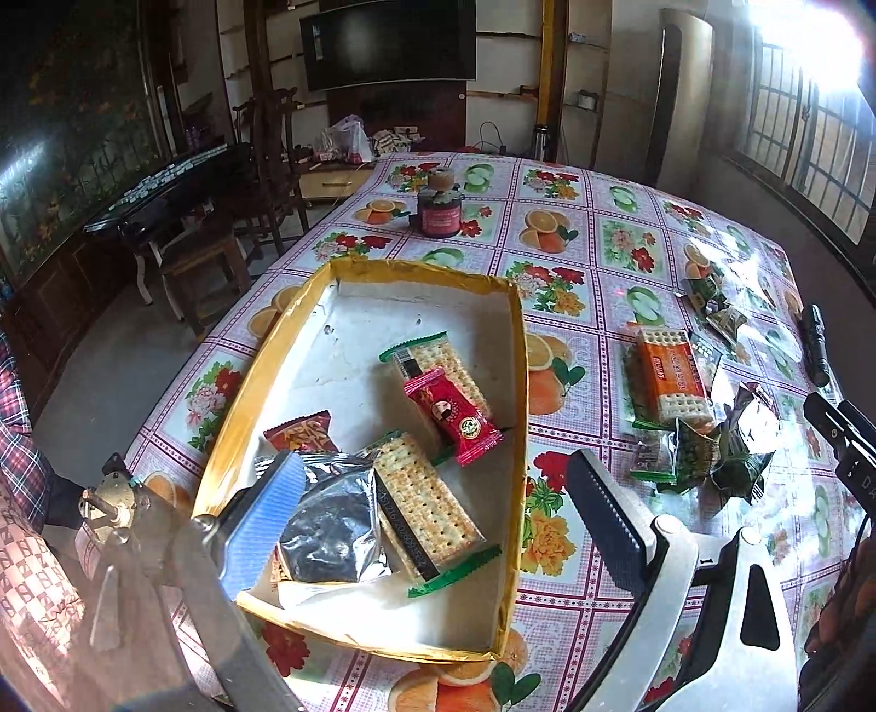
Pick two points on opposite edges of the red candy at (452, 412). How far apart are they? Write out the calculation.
Actual size ≈ 6.8 cm
Opposite edges: (423, 373), (484, 454)
Size in pixels = √((484 - 423)² + (454 - 373)²) = 101 px
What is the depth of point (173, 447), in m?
0.21
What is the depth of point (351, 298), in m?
0.32
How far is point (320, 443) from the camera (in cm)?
20.0
